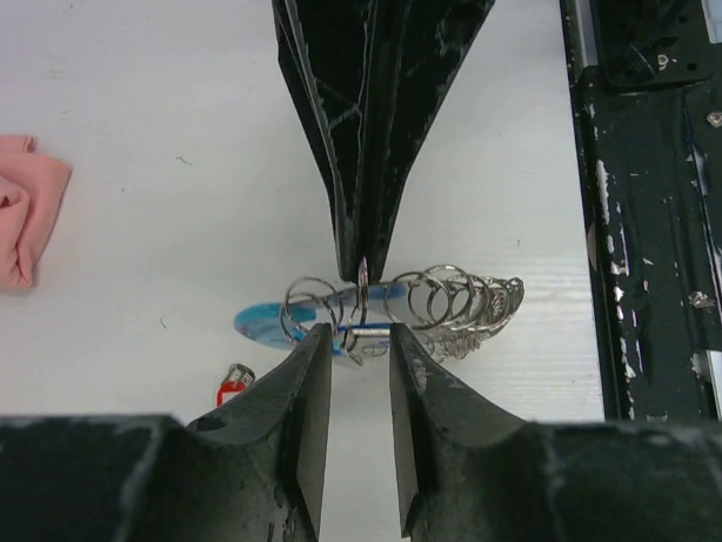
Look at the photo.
In terms of depth, which comes first from the camera: the spot at pixel x=398, y=93 or the spot at pixel x=331, y=540?
spot at pixel x=398, y=93

I want to know how far the spot at pixel x=327, y=53 is from the spot at pixel x=181, y=86. Report lengths in centimeters. Round it. Just the number.
36

Is it the case that the spot at pixel x=327, y=53 is closer to the camera than the spot at pixel x=136, y=114? (Y/N)
Y

How far into the scene is the spot at pixel x=71, y=101, counting from the camera, in centimeters? Round it. Just the number.
42

What depth does the camera see the spot at pixel x=181, y=86 at, in centimeters? Round it. Just the number.
40

Compute the depth of the spot at pixel x=559, y=385 in camera coordinates. Report lengths in centimeters. Round it. Just the number.
29

